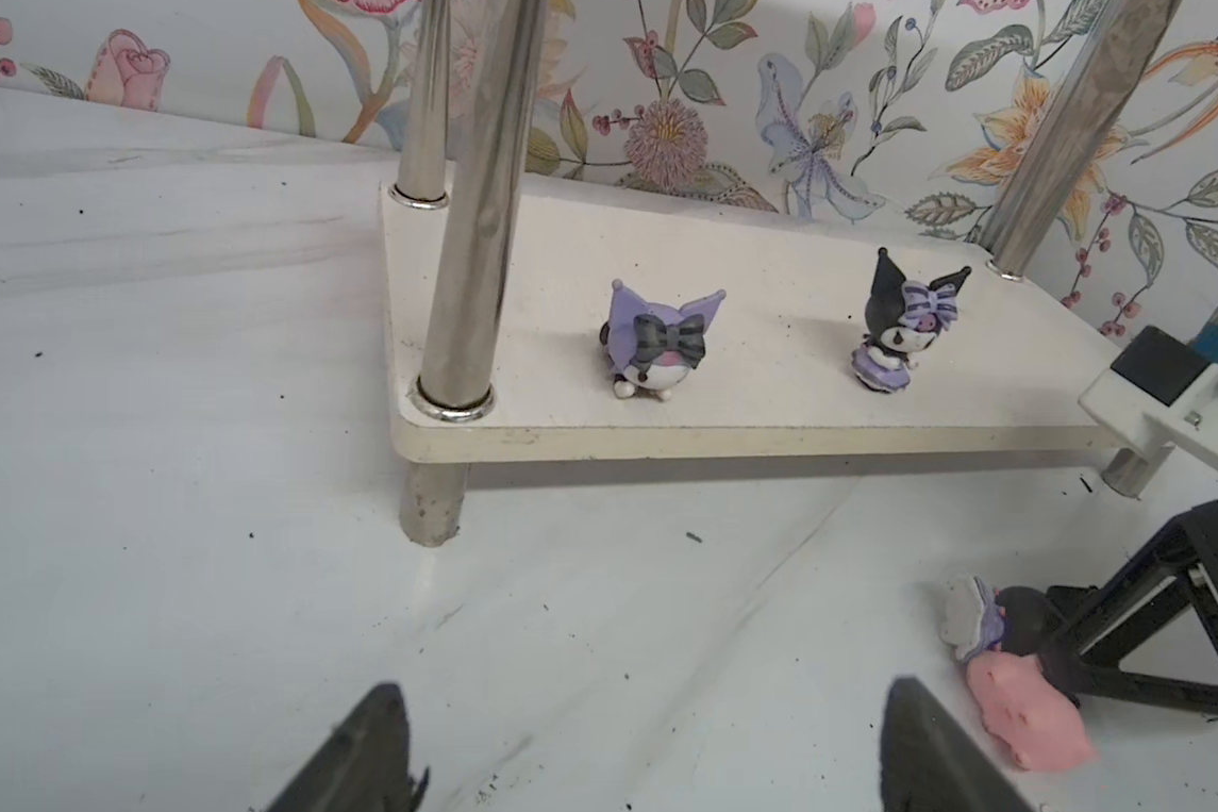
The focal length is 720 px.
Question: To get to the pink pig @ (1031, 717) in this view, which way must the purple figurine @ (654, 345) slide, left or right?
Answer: Right

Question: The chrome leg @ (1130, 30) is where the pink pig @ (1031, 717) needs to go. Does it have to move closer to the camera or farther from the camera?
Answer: Farther

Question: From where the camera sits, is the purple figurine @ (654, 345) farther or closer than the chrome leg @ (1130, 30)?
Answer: Closer

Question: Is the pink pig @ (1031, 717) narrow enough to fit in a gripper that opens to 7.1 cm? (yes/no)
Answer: Yes

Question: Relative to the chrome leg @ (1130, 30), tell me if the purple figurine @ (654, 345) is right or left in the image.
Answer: Left

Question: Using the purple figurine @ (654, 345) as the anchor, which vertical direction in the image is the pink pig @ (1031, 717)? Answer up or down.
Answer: Down

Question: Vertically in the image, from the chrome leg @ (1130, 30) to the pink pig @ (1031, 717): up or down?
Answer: Down

